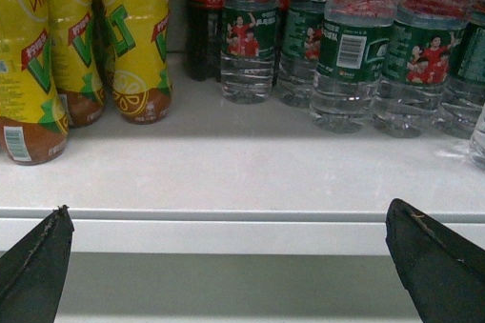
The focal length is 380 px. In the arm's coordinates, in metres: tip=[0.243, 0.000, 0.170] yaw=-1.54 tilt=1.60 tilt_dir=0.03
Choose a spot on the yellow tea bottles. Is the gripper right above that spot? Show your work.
Yellow tea bottles: pixel (13, 44)
Where the gripper would land: below the picture
Offset right in the picture ≈ -0.146 m
Offset up in the picture ≈ 0.222 m
Picture right, in the arm's axes = (cos(yaw), sin(yaw)) = (cos(-1.54), sin(-1.54)) = (0.031, -1.000)
Picture up, in the arm's axes = (-sin(yaw), cos(yaw)) = (1.000, 0.031)
Move = offset right × picture right + offset up × picture up = -0.146 × (0.031, -1.000) + 0.222 × (1.000, 0.031) = (0.217, 0.153) m
New position = tip + move = (0.243, 0.000) + (0.217, 0.153) = (0.460, 0.153) m
Length of the move = √(0.217² + 0.153²) = 0.266 m
Lined up (within 0.02 m)? 0.266 ≥ 0.02, so no
